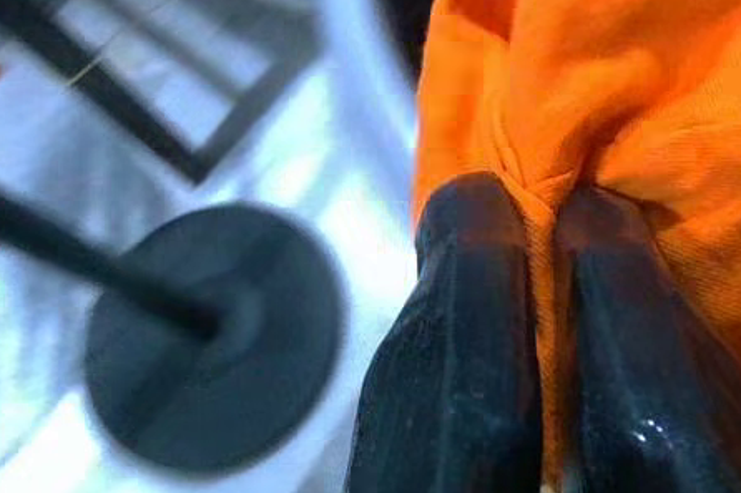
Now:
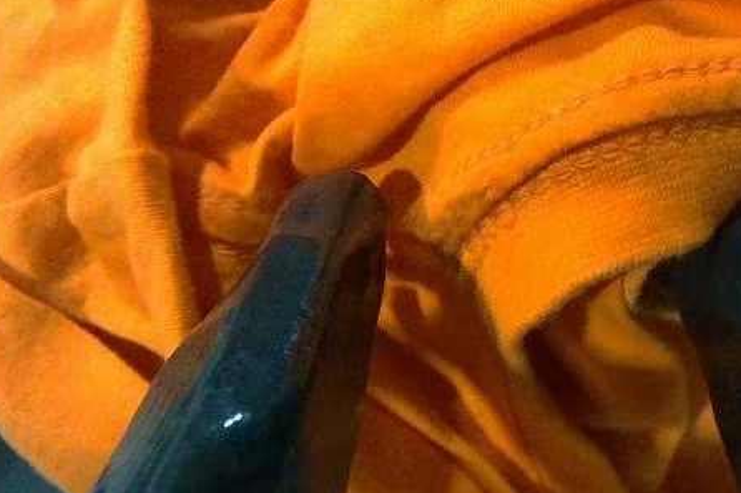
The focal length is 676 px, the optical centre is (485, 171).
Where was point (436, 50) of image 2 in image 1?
out of view
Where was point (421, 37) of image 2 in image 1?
out of view
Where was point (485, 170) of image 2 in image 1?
out of view
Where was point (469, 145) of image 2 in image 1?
out of view
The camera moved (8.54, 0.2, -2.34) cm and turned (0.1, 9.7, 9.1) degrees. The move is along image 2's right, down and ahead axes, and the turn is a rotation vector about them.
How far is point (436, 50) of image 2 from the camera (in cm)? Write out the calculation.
Match in image 1: out of view, so can't triangulate
Depth ~ 9.0 cm
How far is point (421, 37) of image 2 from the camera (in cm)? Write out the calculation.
Match in image 1: out of view, so can't triangulate
Depth ~ 9.0 cm
